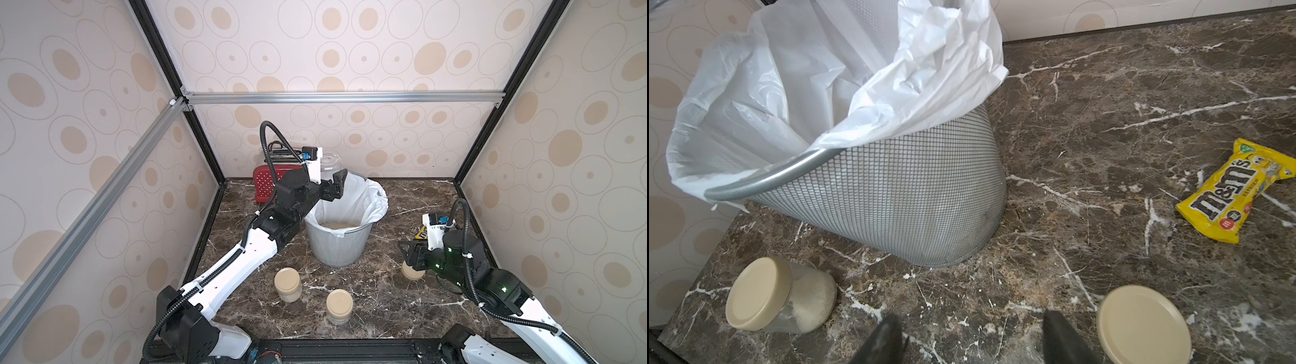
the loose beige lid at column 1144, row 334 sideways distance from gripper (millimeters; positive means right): 174
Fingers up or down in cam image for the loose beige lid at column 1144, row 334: down
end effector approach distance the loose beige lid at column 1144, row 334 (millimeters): 113
